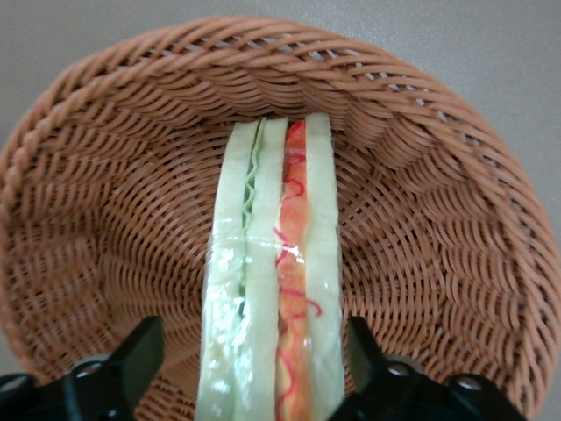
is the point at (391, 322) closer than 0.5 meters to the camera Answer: Yes.
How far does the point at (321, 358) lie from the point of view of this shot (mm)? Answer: The depth is 117 millimeters.
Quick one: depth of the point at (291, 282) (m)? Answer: 0.124 meters, roughly.
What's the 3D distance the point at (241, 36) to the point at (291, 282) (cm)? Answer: Looks like 9.3 centimeters.
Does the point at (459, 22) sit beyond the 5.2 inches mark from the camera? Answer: Yes.
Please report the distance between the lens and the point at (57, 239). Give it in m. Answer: Its depth is about 0.198 meters.
